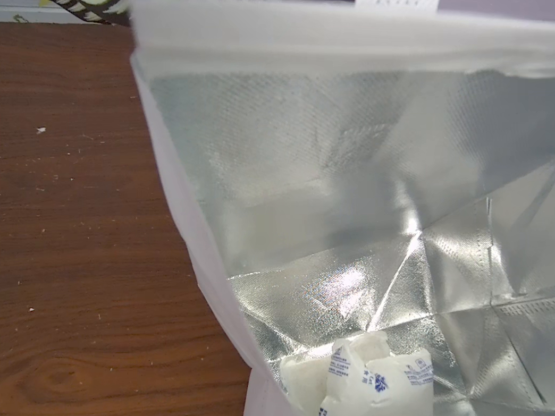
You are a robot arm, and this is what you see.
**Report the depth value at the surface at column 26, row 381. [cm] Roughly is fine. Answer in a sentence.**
The camera is 31 cm from the surface at column 26, row 381.

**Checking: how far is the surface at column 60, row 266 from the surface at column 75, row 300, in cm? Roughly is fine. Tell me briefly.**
About 3 cm.

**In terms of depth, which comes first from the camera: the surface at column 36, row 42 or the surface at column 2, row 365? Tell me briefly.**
Should be the surface at column 2, row 365.

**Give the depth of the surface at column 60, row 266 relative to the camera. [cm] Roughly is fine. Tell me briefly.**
Roughly 35 cm from the viewpoint.

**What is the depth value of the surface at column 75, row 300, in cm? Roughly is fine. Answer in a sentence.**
I'd say 34 cm.

